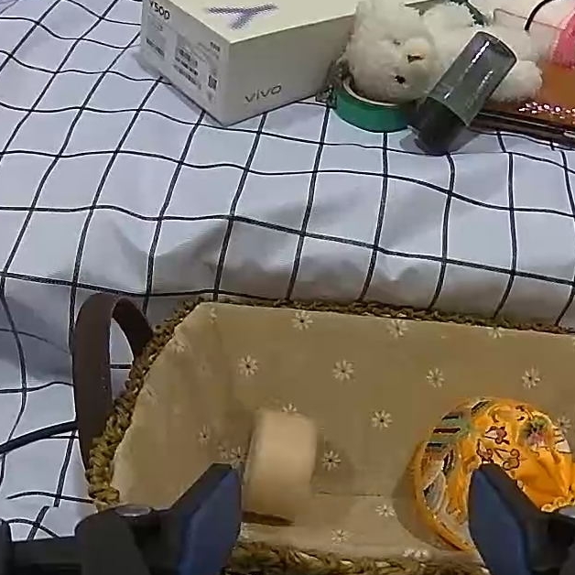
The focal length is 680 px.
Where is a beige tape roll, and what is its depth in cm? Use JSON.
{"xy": [283, 461], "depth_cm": 29.0}
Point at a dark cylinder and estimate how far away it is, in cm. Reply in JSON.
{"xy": [465, 90], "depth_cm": 34.9}
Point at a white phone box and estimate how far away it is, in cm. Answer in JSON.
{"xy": [264, 28], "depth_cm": 33.6}
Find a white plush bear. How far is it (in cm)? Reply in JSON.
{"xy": [400, 47], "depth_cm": 35.4}
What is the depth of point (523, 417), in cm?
30.9
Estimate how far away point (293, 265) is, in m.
0.315
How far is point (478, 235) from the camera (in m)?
0.332
